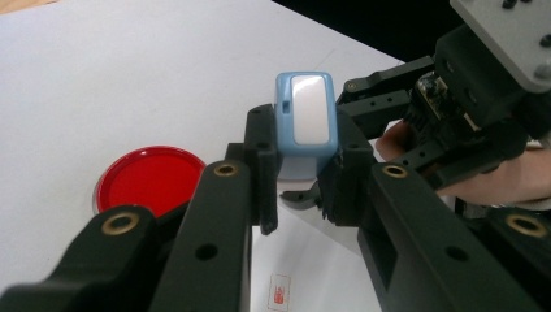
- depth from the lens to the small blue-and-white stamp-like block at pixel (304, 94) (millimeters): 92
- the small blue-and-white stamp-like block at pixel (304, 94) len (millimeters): 40
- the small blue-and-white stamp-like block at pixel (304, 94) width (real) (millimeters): 18
